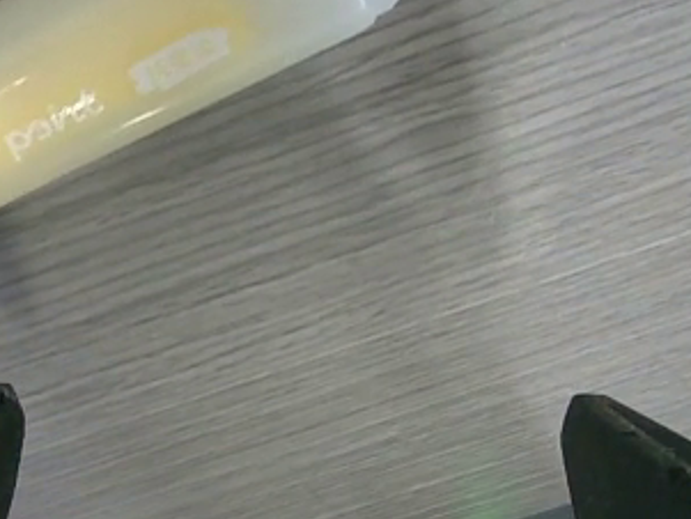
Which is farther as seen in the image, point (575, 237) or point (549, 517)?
point (549, 517)

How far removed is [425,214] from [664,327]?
72mm

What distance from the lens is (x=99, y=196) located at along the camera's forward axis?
0.14 m

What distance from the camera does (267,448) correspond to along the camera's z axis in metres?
0.20

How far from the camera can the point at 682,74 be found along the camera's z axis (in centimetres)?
14.4

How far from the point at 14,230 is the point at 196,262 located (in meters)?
0.03

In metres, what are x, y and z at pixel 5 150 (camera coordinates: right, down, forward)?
(-0.043, -0.014, 0.112)

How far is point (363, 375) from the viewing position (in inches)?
7.46

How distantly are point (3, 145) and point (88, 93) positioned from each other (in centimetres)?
1.3

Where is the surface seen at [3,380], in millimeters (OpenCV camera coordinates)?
(-65, 23, 168)

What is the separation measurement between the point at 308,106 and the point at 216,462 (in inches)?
3.93

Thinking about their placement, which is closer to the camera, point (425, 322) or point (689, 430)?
point (425, 322)

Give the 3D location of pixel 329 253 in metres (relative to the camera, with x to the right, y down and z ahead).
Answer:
(-0.003, -0.001, 0.160)

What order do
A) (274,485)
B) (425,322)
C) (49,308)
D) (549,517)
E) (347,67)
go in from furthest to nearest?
(549,517), (274,485), (425,322), (49,308), (347,67)

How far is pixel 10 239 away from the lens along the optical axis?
14.3 centimetres

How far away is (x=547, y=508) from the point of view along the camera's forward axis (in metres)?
0.26

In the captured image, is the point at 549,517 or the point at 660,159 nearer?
the point at 660,159

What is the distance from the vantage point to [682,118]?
0.15 metres

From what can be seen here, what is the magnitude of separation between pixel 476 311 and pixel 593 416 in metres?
0.05

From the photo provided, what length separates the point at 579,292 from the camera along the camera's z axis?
0.18 metres

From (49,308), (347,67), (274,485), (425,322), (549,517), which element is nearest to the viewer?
(347,67)

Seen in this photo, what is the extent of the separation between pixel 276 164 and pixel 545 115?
44mm

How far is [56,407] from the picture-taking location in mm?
178
